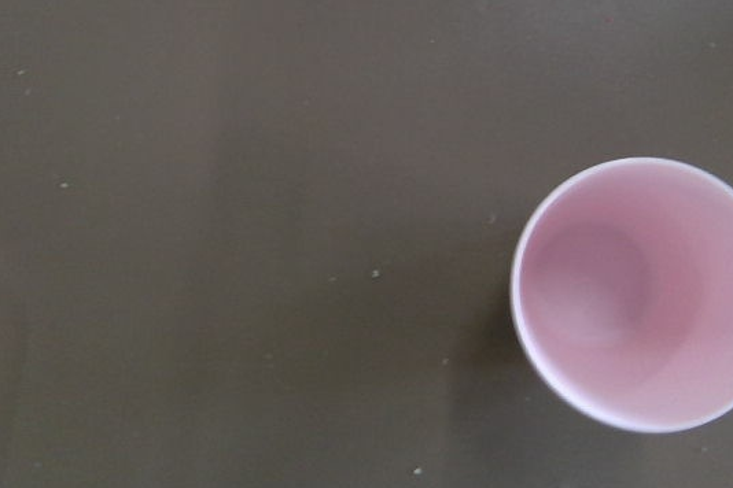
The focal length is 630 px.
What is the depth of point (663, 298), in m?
0.25
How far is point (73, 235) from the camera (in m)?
0.29
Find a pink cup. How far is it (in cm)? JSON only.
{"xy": [648, 292], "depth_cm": 25.8}
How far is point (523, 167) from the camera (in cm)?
27.3
